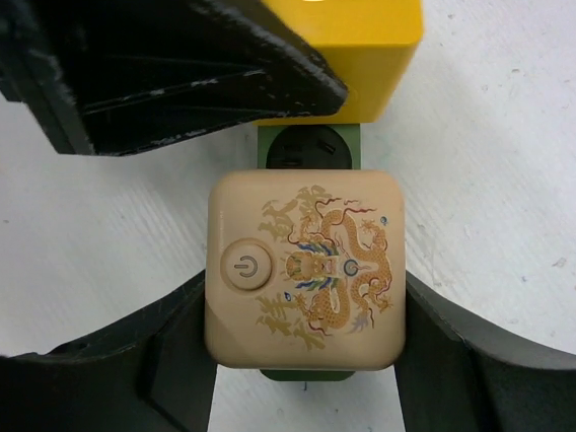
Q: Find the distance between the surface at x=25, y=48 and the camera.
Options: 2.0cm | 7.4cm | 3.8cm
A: 7.4cm
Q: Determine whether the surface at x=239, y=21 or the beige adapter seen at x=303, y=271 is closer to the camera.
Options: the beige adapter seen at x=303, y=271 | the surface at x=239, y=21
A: the surface at x=239, y=21
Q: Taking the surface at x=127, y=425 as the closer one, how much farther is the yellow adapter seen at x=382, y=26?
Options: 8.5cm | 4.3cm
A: 4.3cm
